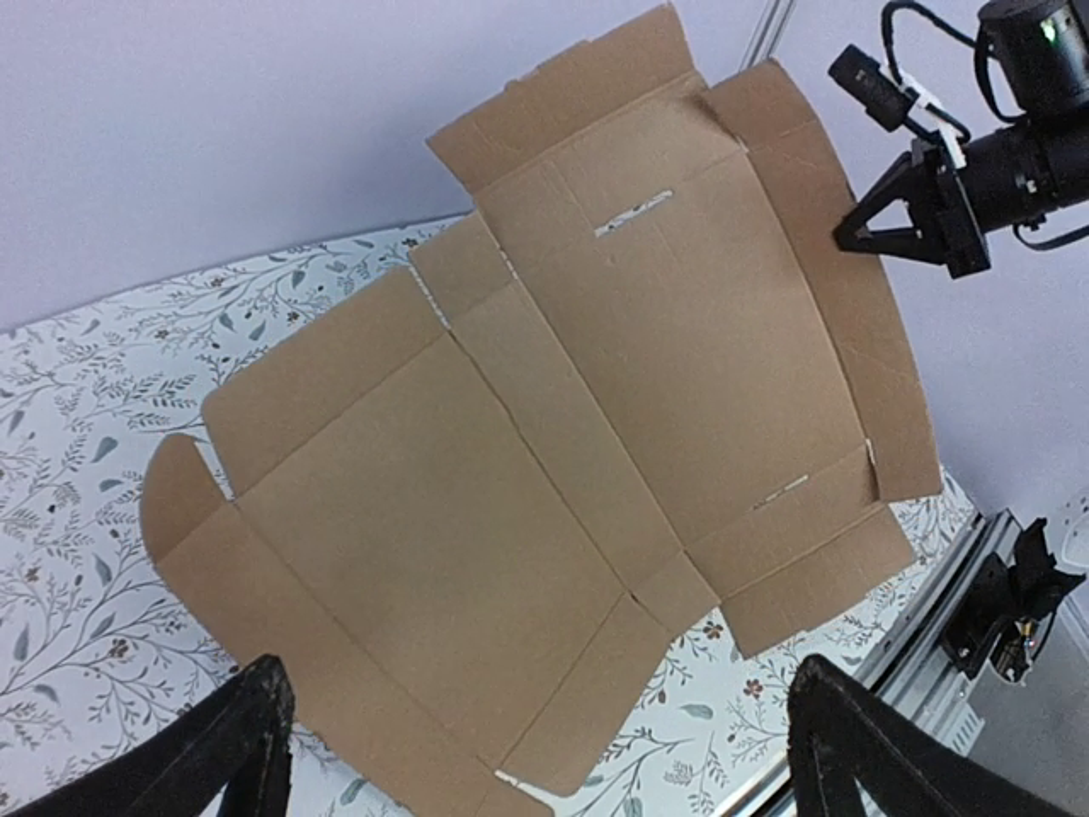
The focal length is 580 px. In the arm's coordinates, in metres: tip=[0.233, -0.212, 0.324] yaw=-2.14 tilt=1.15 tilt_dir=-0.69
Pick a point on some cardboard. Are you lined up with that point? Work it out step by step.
Cardboard: pixel (649, 417)
Spot straight below the gripper: (429, 771)
Error right in the picture ≈ 0.135 m
Error up in the picture ≈ 0.245 m
Picture right, in the arm's axes = (cos(yaw), sin(yaw)) = (cos(-2.14), sin(-2.14)) = (-0.539, -0.842)
Picture up, in the arm's axes = (-sin(yaw), cos(yaw)) = (0.842, -0.539)
Move = error right * picture right + error up * picture up = 0.135 * (-0.539, -0.842) + 0.245 * (0.842, -0.539) = (0.134, -0.246) m
Goal = tip + move = (0.233, -0.212) + (0.134, -0.246) = (0.367, -0.458) m
Length of the move = sqrt(0.134^2 + (-0.246)^2) = 0.280 m
Lined up (within 0.02 m)? 0.280 >= 0.02, so no
